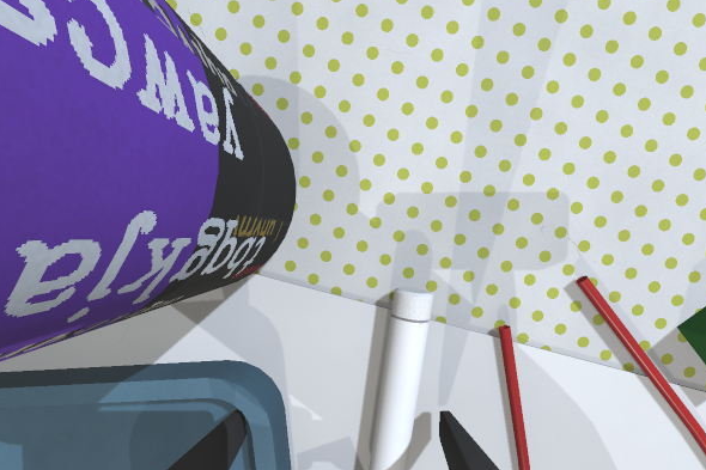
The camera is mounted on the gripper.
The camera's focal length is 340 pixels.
claw tip to the tray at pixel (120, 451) distance	9.4 cm
claw tip to the marker distance	2.5 cm
claw tip to the spot at pixel (388, 93) distance	12.2 cm
claw tip to the can distance	11.6 cm
claw tip to the spot at pixel (626, 18) distance	17.4 cm
